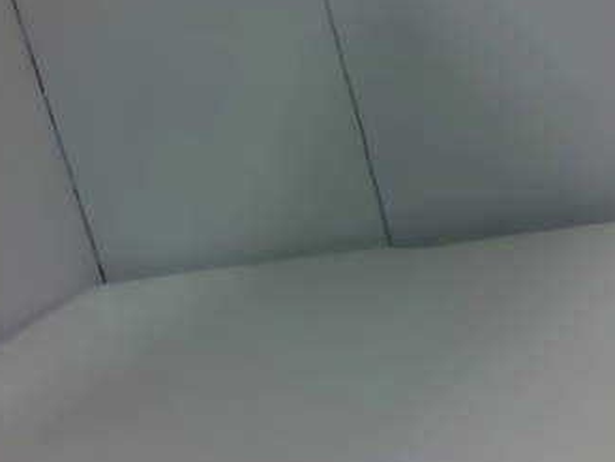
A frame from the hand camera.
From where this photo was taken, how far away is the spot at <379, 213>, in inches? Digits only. 45
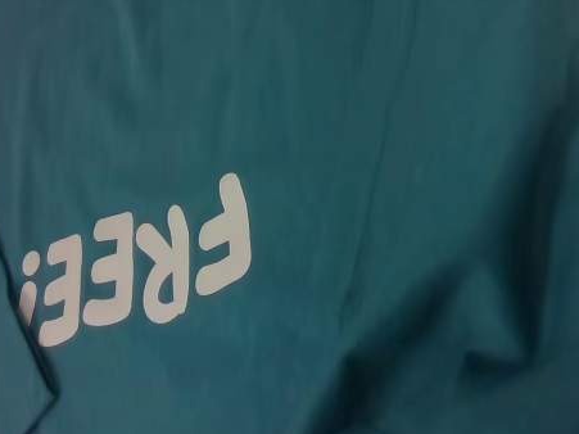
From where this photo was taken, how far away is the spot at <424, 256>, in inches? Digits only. 10
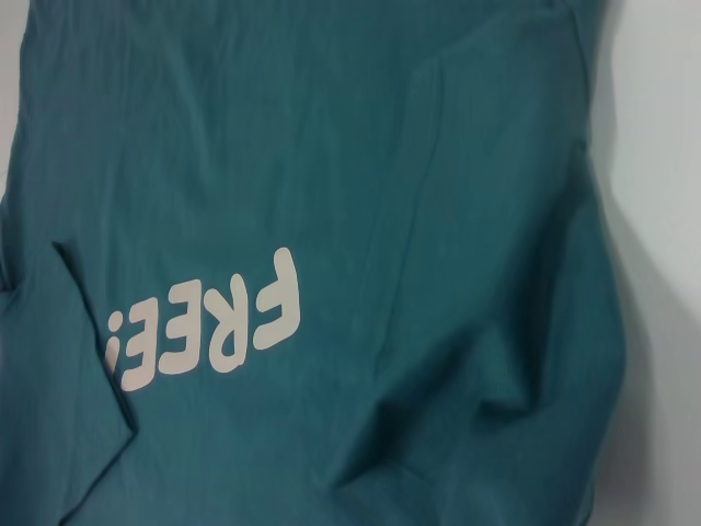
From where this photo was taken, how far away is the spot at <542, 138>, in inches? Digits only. 10
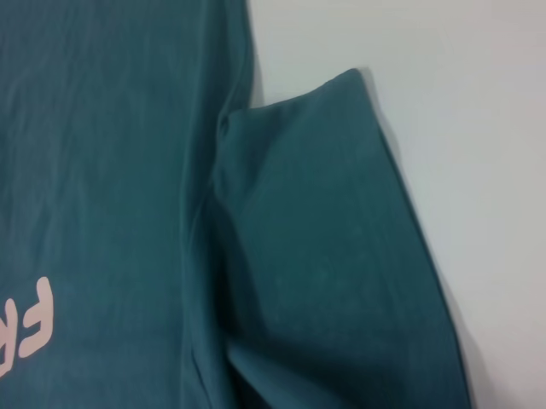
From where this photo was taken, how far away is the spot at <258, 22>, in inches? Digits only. 12
